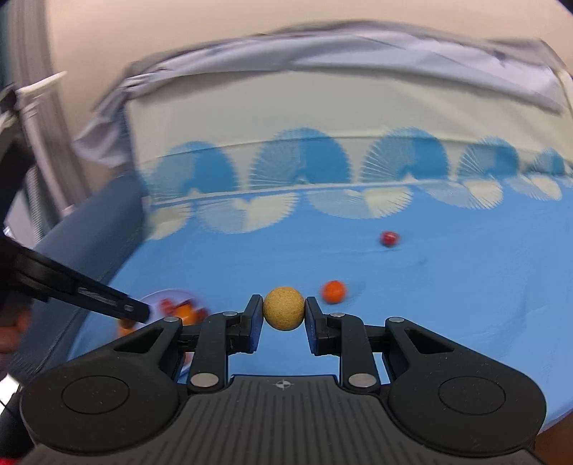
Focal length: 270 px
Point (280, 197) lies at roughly 718 mm from the camera.
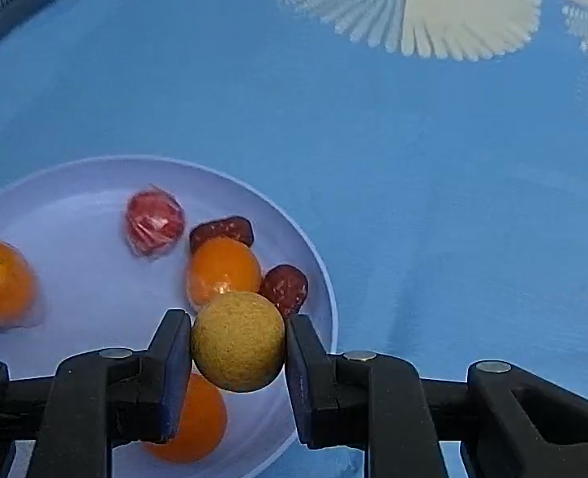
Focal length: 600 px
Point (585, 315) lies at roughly 317 mm from the camera.
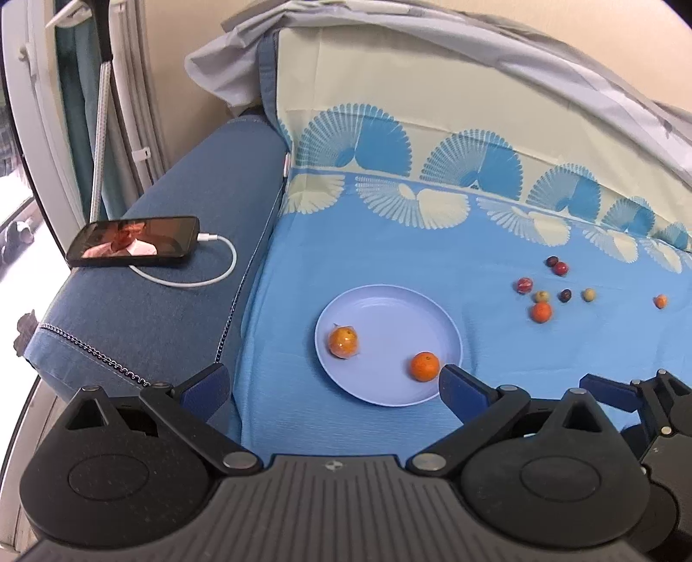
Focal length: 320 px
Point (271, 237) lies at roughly 600 mm from the camera.
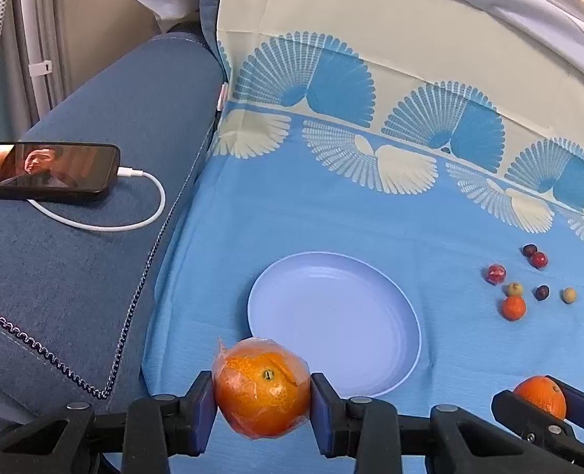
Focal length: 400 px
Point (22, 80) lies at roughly 668 mm from the camera.
